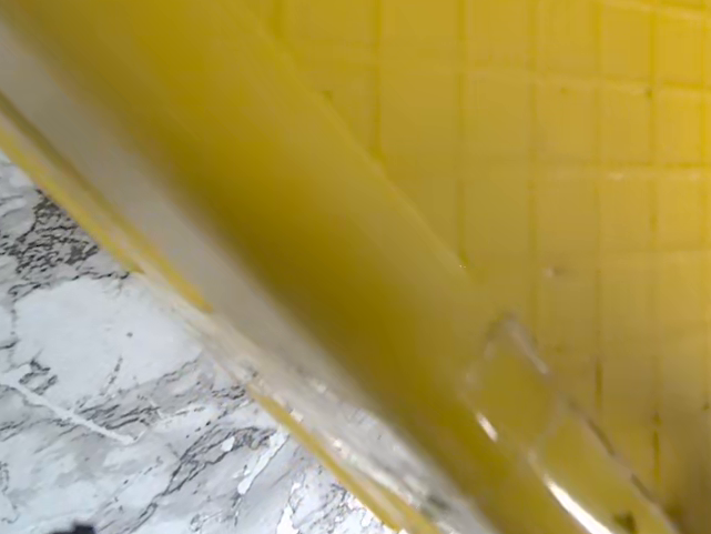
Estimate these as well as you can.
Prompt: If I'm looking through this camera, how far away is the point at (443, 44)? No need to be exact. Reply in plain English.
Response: 0.08m.

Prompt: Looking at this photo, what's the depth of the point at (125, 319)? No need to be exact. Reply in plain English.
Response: It's roughly 0.28m from the lens.

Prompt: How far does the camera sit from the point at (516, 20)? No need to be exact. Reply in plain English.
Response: The camera is 0.08m from the point at (516, 20).

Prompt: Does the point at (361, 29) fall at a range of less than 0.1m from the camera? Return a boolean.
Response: True

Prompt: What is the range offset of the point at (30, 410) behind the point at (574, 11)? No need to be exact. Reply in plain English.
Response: Just about 0.18m.

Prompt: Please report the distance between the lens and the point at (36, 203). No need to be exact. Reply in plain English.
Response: Approximately 0.26m.

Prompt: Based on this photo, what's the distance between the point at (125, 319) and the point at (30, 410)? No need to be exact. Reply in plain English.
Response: It comes to 0.04m.

